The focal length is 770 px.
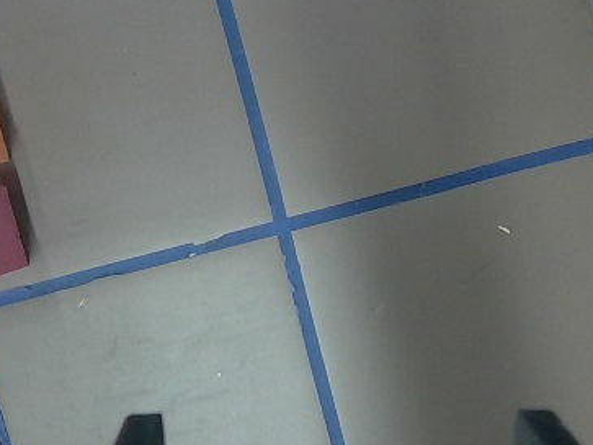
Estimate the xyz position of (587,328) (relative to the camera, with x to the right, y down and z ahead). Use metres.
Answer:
(0.202, 0.074, 0.532)

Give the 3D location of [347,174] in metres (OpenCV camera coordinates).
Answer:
(0.035, -0.033, 0.530)

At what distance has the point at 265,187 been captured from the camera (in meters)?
0.533

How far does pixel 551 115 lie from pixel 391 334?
0.606 ft

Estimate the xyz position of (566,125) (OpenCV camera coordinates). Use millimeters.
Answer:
(181, -65, 520)

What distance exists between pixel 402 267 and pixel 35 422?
0.293 metres

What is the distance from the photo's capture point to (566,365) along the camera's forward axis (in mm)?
535

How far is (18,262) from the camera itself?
0.531 meters

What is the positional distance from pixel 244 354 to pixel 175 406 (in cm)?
6.4

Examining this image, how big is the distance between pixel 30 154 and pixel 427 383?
324mm

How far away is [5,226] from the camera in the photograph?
0.524 meters

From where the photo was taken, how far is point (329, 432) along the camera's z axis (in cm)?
54.7

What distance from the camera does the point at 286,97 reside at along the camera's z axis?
52.7 cm

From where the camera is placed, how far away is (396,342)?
0.539 meters

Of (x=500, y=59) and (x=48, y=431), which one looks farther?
(x=48, y=431)

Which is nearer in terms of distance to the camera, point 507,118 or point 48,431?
point 507,118

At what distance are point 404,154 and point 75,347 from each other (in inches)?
10.72

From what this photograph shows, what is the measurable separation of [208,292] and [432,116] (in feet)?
0.647

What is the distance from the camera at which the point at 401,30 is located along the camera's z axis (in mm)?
519

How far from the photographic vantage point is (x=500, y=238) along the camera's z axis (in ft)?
1.734
